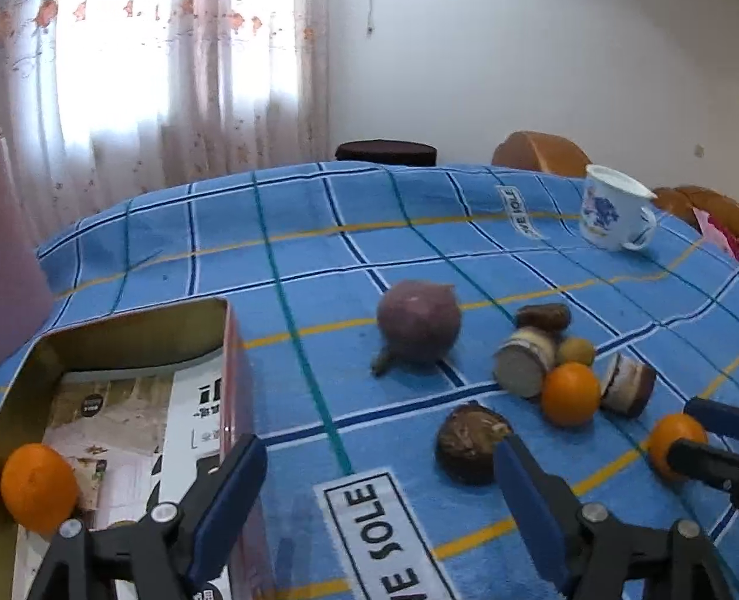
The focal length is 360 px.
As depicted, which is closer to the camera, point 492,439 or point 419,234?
point 492,439

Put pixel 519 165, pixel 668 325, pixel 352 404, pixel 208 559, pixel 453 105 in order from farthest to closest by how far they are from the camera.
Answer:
1. pixel 453 105
2. pixel 519 165
3. pixel 668 325
4. pixel 352 404
5. pixel 208 559

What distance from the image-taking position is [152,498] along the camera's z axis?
0.128m

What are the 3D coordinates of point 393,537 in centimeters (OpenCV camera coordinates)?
(0.9, 9.6, 12.2)

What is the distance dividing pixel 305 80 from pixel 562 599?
2.392 metres

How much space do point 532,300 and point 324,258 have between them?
0.187 meters

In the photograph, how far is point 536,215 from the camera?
43.6 centimetres

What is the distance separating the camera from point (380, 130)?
7.744 ft

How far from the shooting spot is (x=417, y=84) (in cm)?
213.9

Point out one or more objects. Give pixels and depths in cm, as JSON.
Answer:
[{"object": "tin", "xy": [131, 331], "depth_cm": 18.4}]

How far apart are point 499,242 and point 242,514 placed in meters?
0.367

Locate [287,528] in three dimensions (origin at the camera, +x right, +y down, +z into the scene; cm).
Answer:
(-3.5, 9.4, 12.5)

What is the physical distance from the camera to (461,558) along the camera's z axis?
11.3cm

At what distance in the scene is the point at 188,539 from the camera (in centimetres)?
5.7

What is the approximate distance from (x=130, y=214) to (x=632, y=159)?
9.437 ft

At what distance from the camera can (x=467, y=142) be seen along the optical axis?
2275 millimetres

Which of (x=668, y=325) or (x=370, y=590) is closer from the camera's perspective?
(x=370, y=590)

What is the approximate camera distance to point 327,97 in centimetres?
218.0
